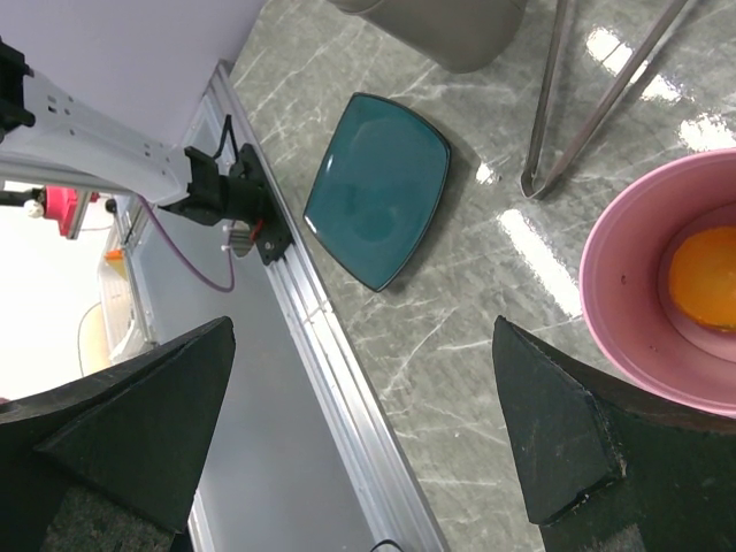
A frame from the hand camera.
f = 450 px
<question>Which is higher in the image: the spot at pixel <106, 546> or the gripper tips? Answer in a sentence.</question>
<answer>The gripper tips are higher in the image.</answer>
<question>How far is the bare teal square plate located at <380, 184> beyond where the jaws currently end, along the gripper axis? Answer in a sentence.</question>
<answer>To be level with the bare teal square plate located at <380, 184>, the gripper must still advance 311 millimetres.</answer>
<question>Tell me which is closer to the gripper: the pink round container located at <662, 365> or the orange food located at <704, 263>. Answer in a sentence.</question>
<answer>Between the pink round container located at <662, 365> and the orange food located at <704, 263>, the closer to the fingers is the pink round container.</answer>
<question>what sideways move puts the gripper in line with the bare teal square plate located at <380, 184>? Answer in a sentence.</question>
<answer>Seen from the wrist camera, the bare teal square plate located at <380, 184> is offset from the fingertips by 7 millimetres right.</answer>
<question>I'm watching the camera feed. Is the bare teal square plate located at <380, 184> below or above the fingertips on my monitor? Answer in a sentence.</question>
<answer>The bare teal square plate located at <380, 184> appears above the fingertips in the photo.</answer>
